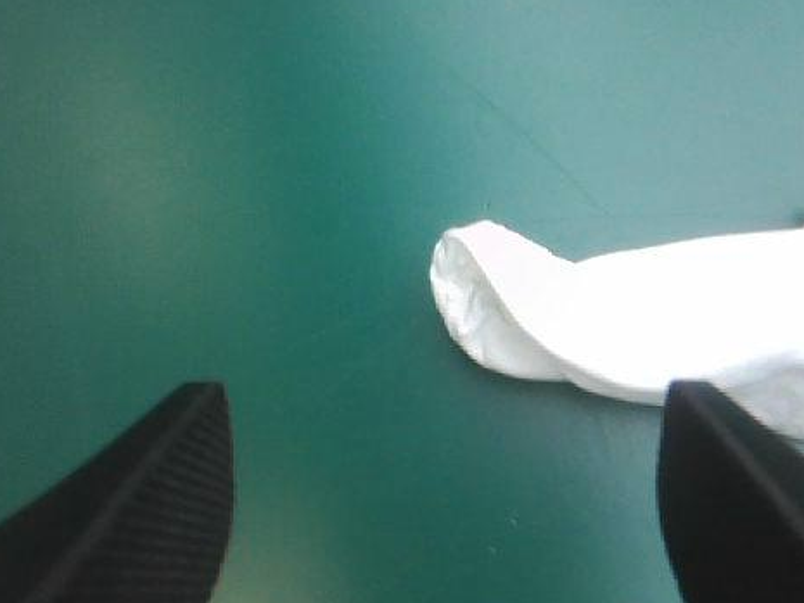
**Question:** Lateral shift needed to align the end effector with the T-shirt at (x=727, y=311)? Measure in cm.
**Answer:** Right 10.7cm

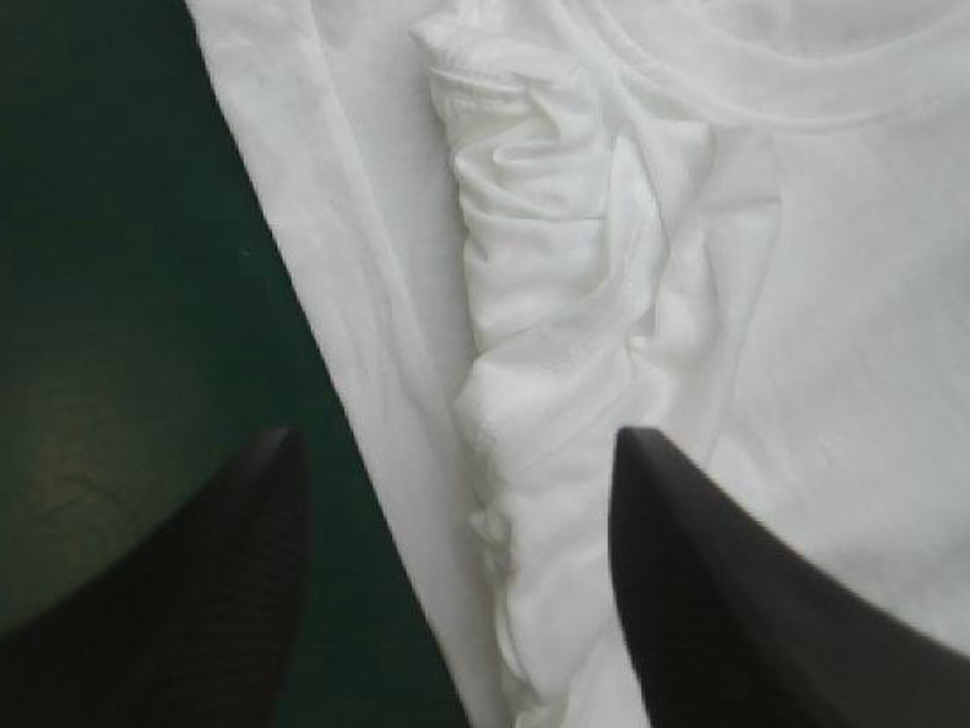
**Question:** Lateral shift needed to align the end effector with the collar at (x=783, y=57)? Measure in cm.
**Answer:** Right 9.8cm

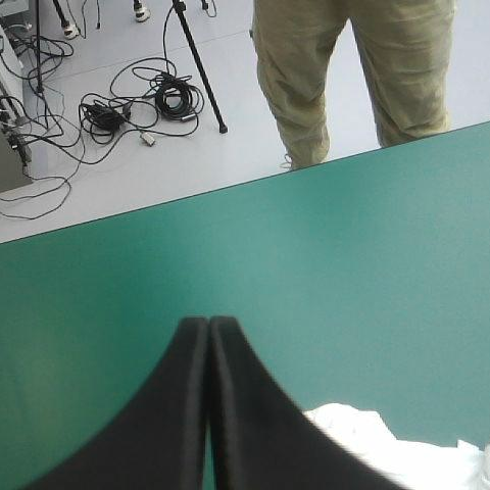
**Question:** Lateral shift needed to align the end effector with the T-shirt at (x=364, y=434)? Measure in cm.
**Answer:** Right 13.2cm

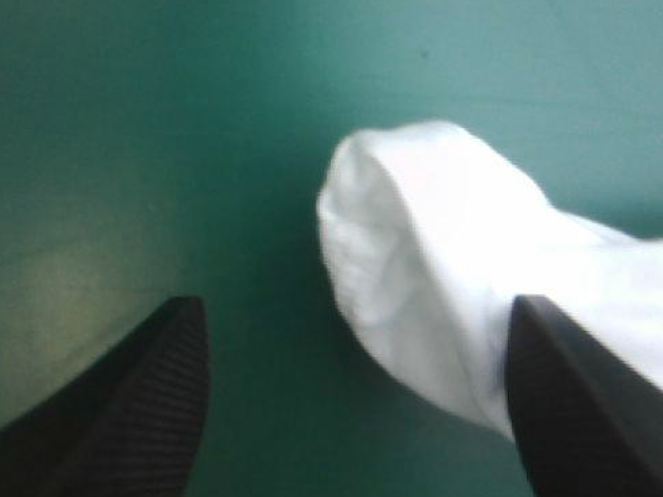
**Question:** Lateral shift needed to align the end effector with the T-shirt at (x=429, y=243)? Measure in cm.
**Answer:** Right 1.3cm

